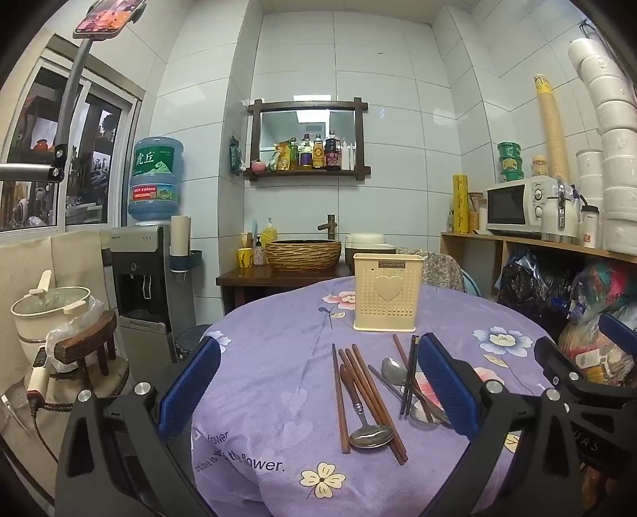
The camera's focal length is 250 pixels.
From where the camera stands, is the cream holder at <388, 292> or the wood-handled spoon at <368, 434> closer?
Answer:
the wood-handled spoon
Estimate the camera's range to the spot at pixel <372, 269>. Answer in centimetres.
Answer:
46.2 centimeters
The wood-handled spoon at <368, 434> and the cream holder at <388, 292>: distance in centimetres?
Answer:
29.8 centimeters
